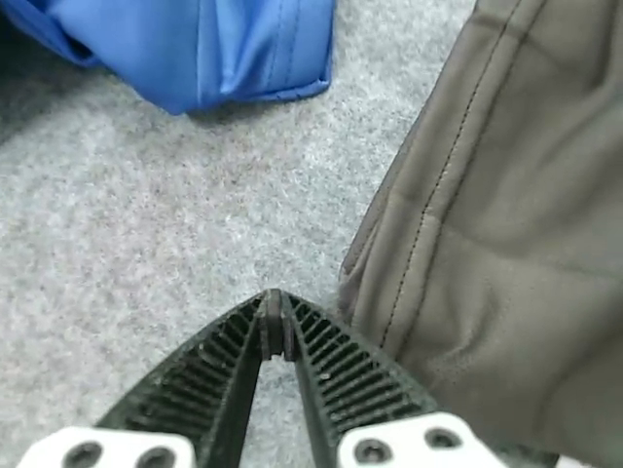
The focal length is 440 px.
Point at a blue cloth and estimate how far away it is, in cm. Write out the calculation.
Location: (213, 50)
Endpoints: (62, 57), (331, 57)
Size in the image = 331 - 62 = 269 px
True size ≈ 8.8 cm
Depth = focal length × true size / size in the image = 440 × 8.8 / 269 = 14.4 cm
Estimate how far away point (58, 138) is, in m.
0.158
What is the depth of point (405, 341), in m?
0.125
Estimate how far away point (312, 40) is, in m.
0.141
